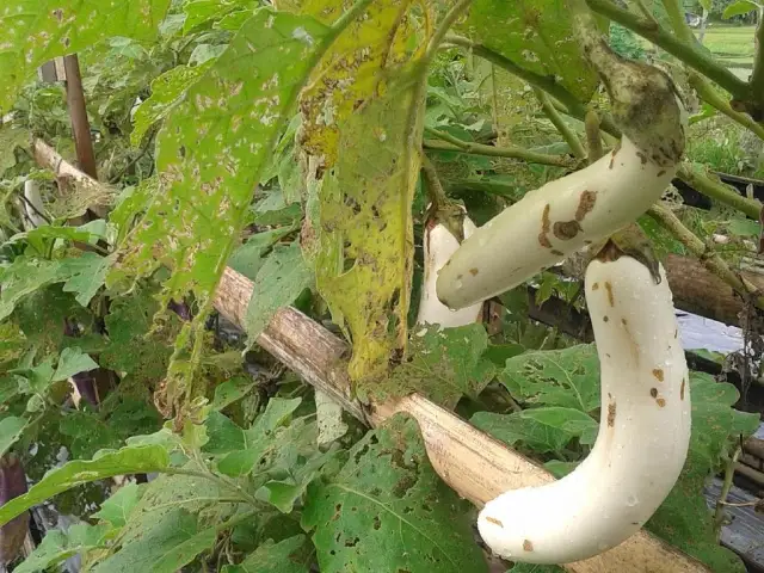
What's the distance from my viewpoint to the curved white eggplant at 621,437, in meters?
0.626 meters
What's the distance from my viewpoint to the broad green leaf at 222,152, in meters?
0.632 meters
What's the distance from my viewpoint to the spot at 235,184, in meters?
0.639 meters
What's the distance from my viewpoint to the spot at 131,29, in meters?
0.716 meters
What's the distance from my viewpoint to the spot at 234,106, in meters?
0.617 meters
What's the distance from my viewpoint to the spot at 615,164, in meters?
0.545 meters
